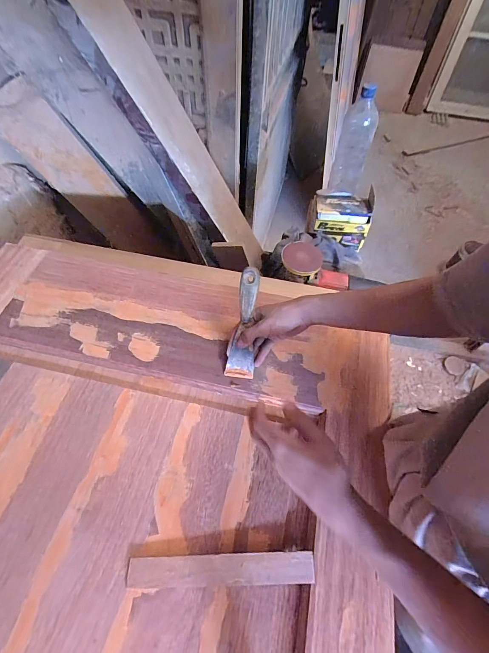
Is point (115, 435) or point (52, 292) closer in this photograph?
point (115, 435)

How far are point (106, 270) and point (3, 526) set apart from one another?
45.2 cm

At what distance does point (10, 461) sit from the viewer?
476 mm

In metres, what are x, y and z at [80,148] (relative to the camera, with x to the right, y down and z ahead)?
(-0.459, -0.497, 0.896)

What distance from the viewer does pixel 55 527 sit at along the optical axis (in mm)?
428

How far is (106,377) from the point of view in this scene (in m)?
0.554

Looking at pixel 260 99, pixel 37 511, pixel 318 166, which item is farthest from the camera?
pixel 318 166

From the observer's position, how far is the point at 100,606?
15.18 inches

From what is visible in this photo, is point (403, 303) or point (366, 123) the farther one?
point (366, 123)

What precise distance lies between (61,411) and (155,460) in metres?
0.175

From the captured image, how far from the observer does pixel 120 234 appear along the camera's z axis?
1108 millimetres

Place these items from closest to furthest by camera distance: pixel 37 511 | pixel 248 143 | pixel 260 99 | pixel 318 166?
pixel 37 511
pixel 260 99
pixel 248 143
pixel 318 166

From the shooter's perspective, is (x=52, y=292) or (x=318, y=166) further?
(x=318, y=166)

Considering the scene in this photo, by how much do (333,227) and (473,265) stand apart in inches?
19.62

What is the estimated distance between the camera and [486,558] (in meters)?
0.266

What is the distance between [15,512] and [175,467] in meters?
0.221

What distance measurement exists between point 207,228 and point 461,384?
4.620ft

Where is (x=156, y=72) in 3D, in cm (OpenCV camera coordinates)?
(-19.7, -56.9, 71.7)

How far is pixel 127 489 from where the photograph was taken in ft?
1.509

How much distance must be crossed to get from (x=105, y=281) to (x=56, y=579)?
0.478 meters

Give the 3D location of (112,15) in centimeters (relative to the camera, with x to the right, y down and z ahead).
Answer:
(-27.4, -64.2, 66.2)

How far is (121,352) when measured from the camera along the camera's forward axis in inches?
22.41

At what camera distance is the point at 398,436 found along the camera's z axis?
43.6 cm
